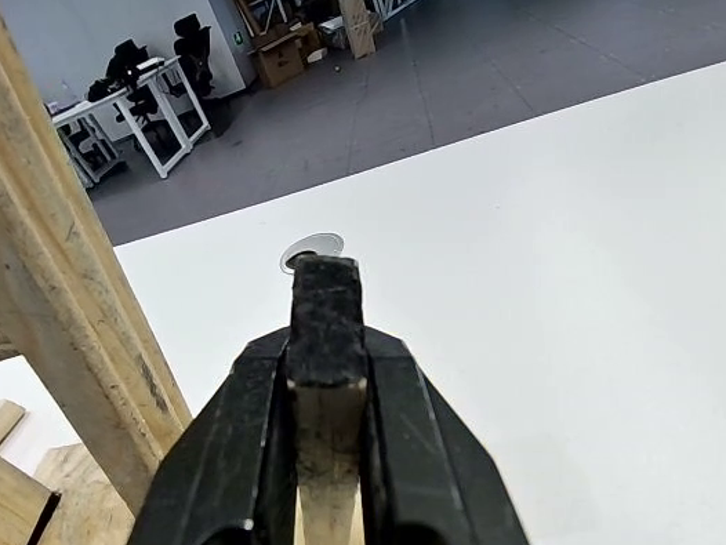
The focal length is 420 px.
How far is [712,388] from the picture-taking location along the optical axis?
0.17 m

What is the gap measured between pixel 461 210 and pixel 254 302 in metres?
0.16

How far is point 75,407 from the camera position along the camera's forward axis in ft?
0.34

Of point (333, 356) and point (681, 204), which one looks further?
point (681, 204)

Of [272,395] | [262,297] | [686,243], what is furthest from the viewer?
[262,297]

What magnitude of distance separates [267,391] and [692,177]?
29.3 centimetres

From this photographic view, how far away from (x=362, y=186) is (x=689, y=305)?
0.24 m

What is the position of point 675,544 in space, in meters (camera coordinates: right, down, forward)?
(0.098, 0.085, 0.131)

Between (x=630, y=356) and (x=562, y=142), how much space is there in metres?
0.20

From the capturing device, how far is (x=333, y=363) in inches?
2.69

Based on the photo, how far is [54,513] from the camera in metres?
0.17

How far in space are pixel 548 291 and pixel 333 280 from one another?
0.565 ft

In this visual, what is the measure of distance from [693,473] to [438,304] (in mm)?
128

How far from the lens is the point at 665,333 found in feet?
0.62

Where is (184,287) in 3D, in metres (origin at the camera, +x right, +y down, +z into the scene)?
(-0.148, 0.012, 0.336)

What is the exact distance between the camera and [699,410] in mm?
162

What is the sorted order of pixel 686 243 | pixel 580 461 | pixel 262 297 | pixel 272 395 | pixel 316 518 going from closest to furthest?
pixel 272 395 → pixel 316 518 → pixel 580 461 → pixel 686 243 → pixel 262 297

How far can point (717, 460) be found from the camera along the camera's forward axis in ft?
0.48

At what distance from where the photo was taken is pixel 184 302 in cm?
31.8

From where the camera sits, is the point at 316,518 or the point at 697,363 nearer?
the point at 316,518

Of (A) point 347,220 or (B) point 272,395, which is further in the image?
(A) point 347,220

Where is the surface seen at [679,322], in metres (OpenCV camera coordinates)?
(0.137, 0.022, 0.193)

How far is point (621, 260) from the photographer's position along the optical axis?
230 millimetres
